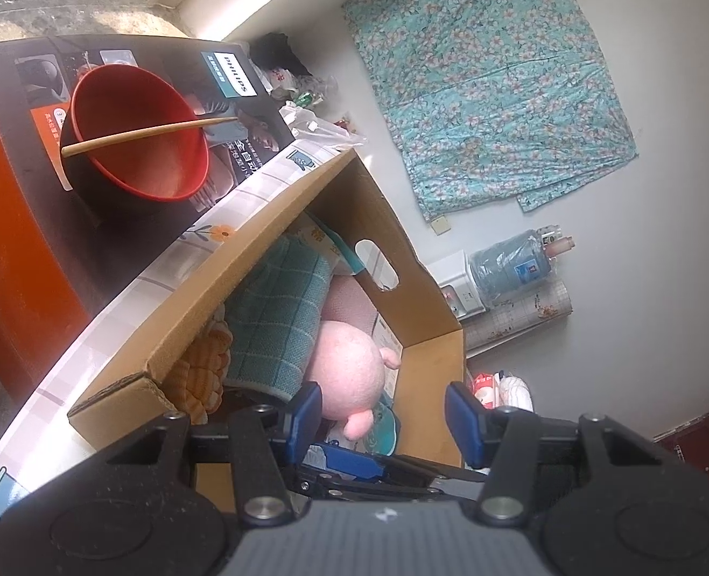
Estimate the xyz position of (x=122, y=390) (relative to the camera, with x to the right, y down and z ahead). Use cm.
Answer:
(-10.6, 4.5, 15.9)

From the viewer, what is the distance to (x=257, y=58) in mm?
1565

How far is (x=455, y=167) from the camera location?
6.391ft

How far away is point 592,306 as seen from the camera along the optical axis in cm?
213.1

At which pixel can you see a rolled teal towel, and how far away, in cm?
(278, 317), 32.0 cm

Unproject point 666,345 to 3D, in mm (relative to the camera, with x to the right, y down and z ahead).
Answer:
(2104, 380, 2134)

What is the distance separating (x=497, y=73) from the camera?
168.0cm

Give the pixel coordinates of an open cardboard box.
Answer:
(252, 274)

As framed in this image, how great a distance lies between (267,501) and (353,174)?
435 mm

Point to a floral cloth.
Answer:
(488, 64)

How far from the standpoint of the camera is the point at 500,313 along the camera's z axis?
2138mm

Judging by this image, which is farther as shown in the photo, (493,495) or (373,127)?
(373,127)

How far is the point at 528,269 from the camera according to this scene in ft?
6.170

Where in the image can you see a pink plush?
(348, 376)

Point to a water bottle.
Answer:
[516,264]

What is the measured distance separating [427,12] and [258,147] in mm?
1583

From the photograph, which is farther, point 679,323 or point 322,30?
point 679,323

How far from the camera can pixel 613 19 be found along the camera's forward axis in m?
1.383

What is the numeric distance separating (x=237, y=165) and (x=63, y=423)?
0.412 metres

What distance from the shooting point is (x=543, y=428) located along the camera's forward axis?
3.49 inches

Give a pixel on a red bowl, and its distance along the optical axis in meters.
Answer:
(154, 164), 0.343 meters

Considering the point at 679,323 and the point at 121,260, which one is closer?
the point at 121,260

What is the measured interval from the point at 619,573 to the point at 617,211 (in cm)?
232.5
